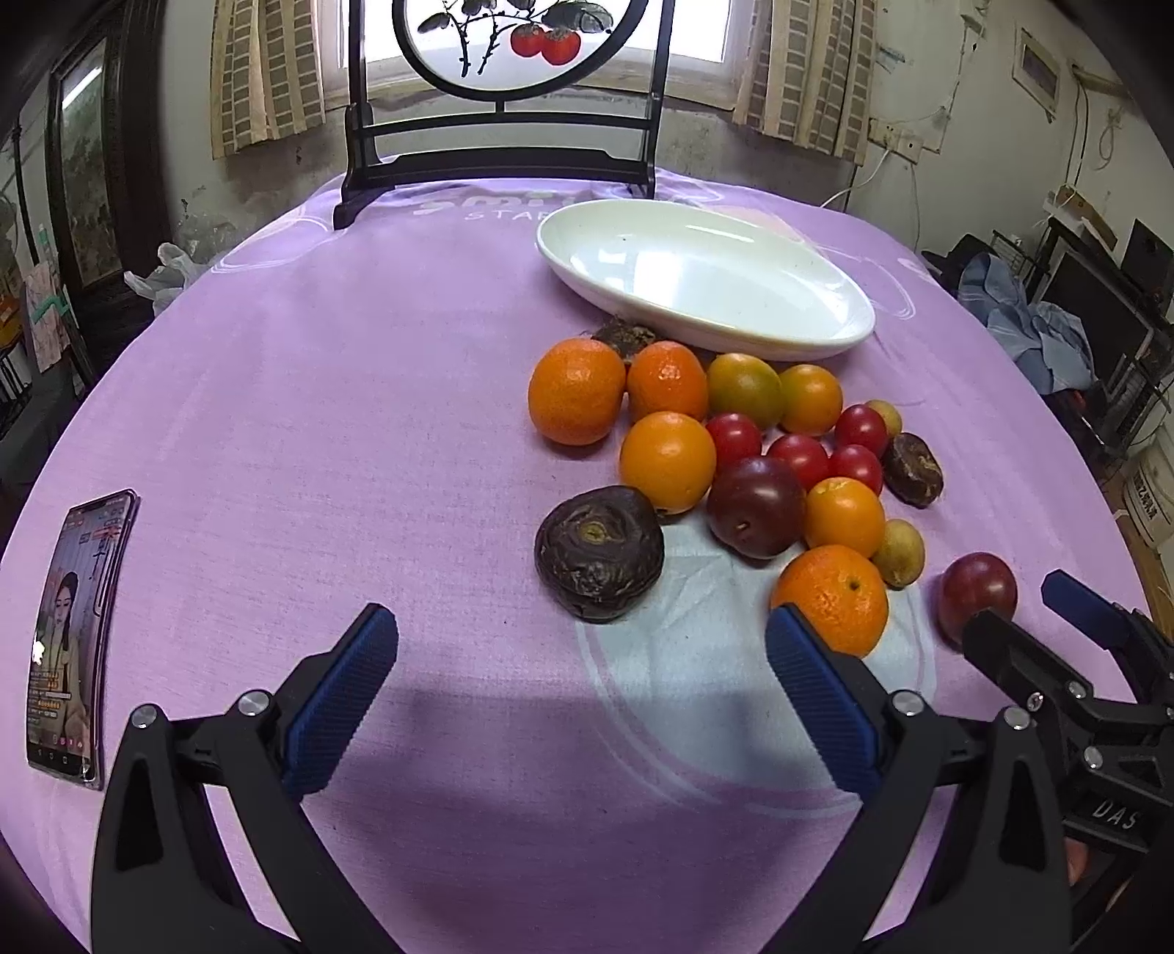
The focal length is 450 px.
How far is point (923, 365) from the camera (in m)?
0.284
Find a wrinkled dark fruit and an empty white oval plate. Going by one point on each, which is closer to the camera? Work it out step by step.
Wrinkled dark fruit: at (600, 552), depth ≈ 14.2 cm
Empty white oval plate: at (705, 276), depth ≈ 32.0 cm
Comparison: 14.2 < 32.0
Answer: wrinkled dark fruit
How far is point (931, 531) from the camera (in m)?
0.181
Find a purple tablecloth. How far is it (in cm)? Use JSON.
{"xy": [331, 412], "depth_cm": 20.0}
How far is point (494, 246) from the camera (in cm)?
32.7
